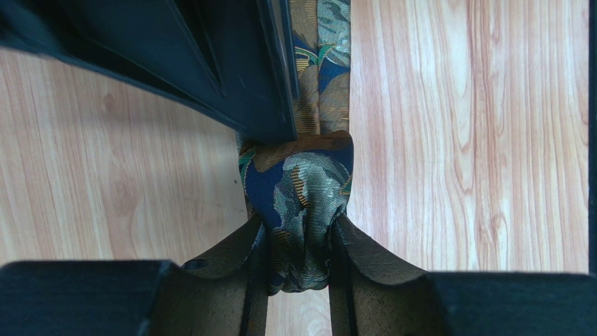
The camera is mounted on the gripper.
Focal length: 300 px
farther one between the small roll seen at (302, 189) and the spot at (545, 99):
the spot at (545, 99)
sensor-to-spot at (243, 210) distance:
165 mm
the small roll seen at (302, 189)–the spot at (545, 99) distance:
158 mm
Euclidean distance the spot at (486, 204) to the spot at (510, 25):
99 mm
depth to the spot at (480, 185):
172 mm
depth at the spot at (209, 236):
165 mm
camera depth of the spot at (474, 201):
173 mm
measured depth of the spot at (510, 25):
164 mm
